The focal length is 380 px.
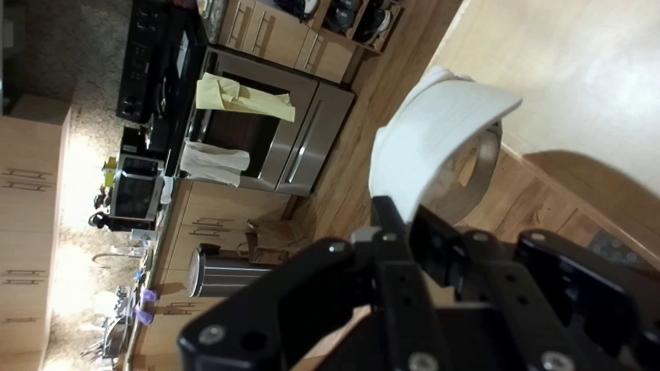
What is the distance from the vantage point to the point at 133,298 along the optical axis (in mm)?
2777

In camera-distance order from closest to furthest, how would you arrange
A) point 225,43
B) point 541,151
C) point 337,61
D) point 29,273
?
point 541,151, point 225,43, point 337,61, point 29,273

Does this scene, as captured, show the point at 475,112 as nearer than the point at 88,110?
Yes

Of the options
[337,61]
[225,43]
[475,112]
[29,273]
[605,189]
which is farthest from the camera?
[29,273]

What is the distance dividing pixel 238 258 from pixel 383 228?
2.27 meters

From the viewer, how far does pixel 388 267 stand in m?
0.10

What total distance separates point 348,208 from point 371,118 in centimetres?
50.0

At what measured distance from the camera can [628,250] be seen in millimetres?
324

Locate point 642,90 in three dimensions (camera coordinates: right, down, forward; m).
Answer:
(0.259, -0.080, 0.316)

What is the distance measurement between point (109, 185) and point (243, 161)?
34.46 inches

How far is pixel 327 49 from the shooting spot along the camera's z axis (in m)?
2.02

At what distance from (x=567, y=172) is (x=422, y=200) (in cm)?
28.2

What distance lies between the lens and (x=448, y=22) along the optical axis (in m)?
1.63

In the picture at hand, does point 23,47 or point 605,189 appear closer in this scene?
point 605,189

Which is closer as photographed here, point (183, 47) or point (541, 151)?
point (541, 151)

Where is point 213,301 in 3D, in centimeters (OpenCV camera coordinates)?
(-85.6, 82.8, 271.7)

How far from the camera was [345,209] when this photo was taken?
6.897 ft

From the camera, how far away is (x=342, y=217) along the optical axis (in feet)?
6.93

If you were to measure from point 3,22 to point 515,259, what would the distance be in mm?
2414

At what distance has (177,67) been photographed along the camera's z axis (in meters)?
1.98

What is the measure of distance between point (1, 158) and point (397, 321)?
8.673 ft

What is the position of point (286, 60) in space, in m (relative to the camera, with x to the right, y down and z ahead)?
(-0.236, -0.657, 1.961)

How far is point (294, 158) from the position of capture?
2230 millimetres
